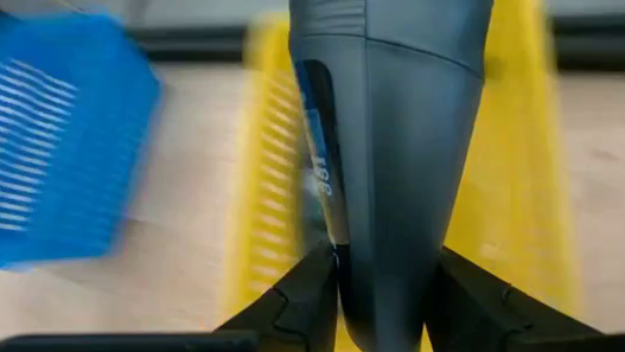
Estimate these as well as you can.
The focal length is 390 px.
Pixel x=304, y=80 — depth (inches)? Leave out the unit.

3.0

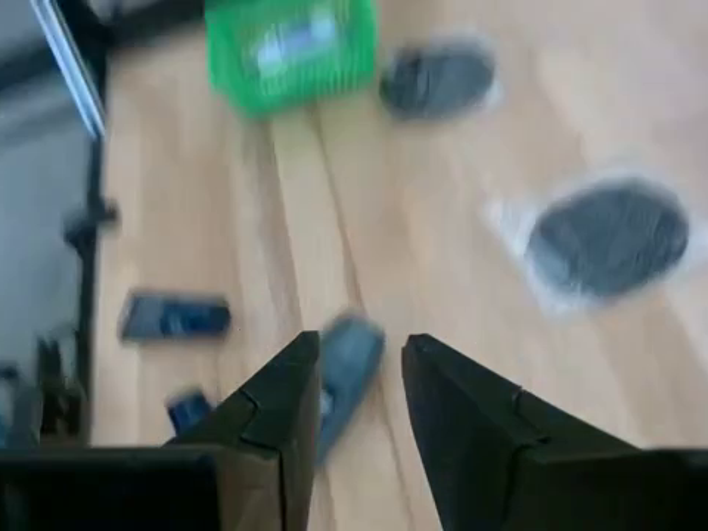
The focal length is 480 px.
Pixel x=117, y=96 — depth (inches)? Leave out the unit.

20.5

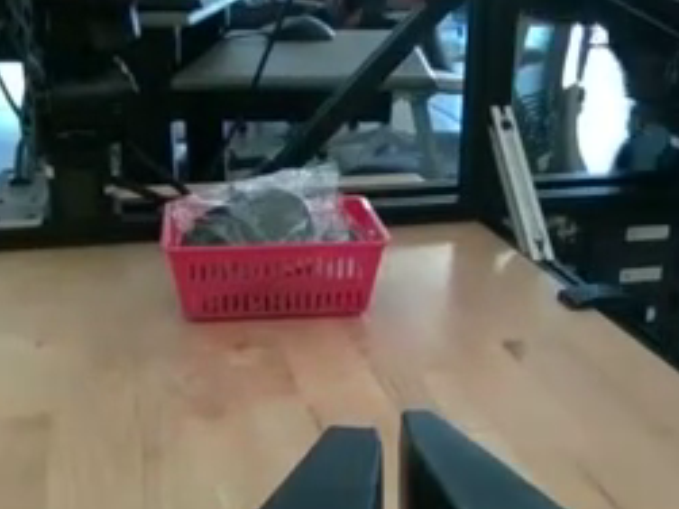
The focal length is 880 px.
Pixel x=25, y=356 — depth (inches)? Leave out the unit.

21.3

